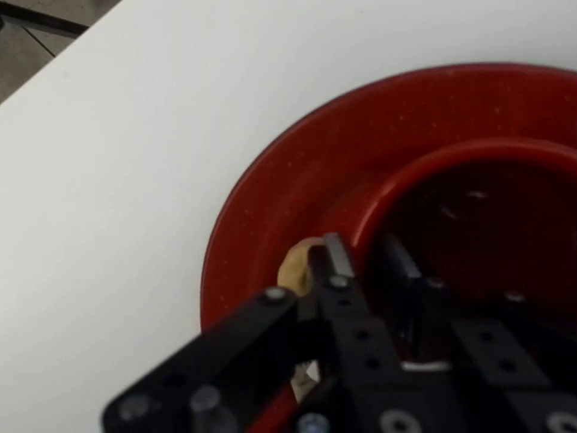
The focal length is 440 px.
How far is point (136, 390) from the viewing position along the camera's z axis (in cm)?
8.5

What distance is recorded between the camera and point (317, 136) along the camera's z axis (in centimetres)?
19.9

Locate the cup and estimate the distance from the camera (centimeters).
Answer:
(531, 228), 20.2 centimeters

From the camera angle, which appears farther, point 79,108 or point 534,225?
point 79,108

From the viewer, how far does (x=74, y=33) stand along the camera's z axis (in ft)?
1.376

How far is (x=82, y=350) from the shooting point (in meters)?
0.313

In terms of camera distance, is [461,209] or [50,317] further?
[50,317]

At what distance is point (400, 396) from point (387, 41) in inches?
7.21

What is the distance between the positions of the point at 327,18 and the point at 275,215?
10.2 cm

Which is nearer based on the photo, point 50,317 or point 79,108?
point 79,108

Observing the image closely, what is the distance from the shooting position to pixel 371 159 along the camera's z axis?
7.93 inches

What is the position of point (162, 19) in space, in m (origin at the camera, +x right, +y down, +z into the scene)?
(-0.070, -0.110, 0.244)

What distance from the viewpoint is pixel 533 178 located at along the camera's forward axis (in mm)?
194

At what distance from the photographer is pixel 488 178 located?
20.3 cm

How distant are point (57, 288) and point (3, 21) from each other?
21.0cm

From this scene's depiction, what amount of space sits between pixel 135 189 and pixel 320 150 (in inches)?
5.16

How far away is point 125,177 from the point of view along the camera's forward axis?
10.71 inches

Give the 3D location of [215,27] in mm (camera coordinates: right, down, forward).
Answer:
(-39, -102, 237)
